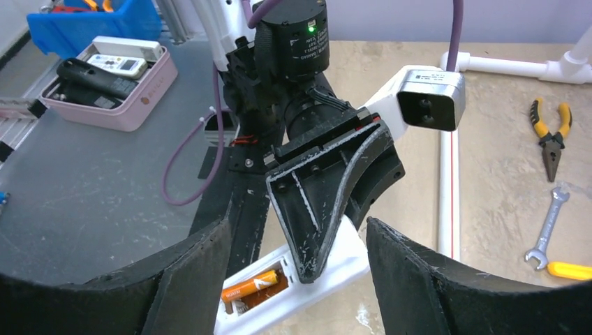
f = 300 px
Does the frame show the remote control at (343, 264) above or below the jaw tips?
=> below
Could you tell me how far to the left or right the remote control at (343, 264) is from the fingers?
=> 3.0cm to the right
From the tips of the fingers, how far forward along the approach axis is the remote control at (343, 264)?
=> 1.2cm
